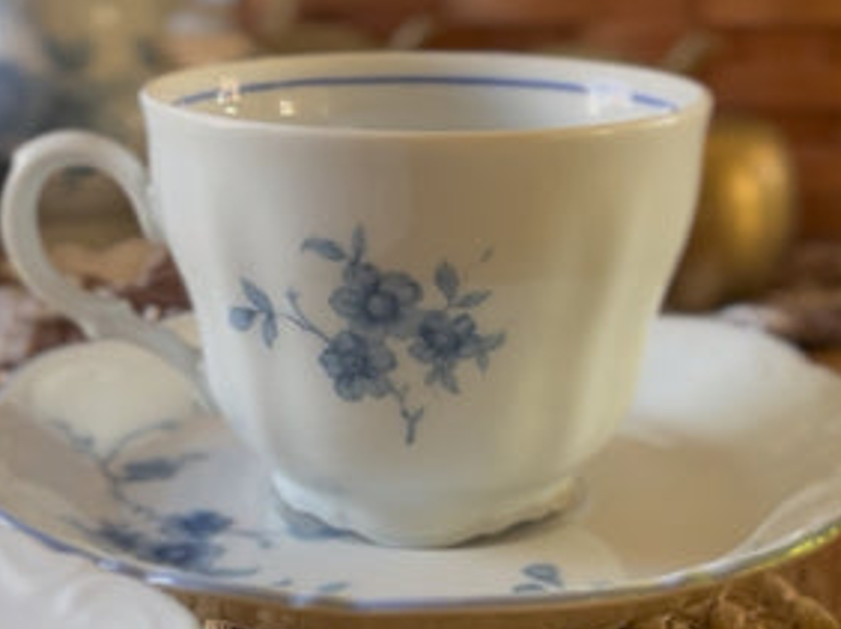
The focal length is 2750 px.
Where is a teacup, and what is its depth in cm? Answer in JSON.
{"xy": [401, 266], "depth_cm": 45.7}
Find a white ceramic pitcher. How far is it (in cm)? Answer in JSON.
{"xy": [67, 19], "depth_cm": 65.6}
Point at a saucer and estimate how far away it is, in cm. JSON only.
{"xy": [535, 585], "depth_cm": 45.4}
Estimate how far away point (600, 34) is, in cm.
66.9
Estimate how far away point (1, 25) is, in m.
0.657
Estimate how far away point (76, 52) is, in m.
0.657
